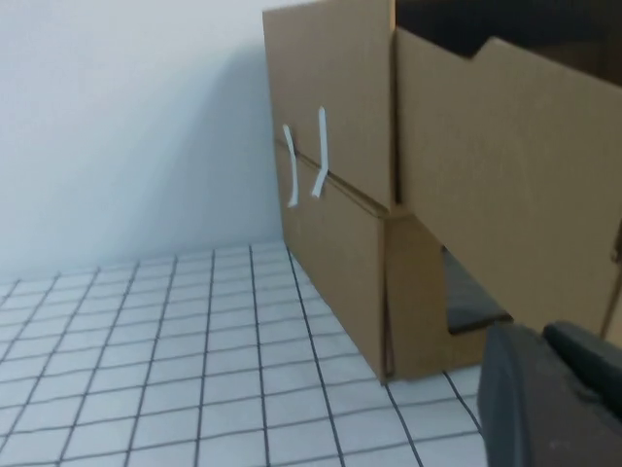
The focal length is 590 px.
In this photo, of the surface at column 340, row 71 and the surface at column 165, row 216, the one closer to the camera is the surface at column 340, row 71.
From where the picture was taken, the surface at column 217, row 449 is about 16.5 in away.
The surface at column 90, row 286 appears at a camera distance of 29.0 in.
The straight-line distance between the surface at column 380, row 428 and the surface at column 90, row 286 is 18.1 in.
The surface at column 380, row 428 is at a depth of 16.5 in.
The camera's distance to the surface at column 314, row 262 comes out to 24.8 in.
The surface at column 523, row 205 has a depth from the camera of 10.4 in.
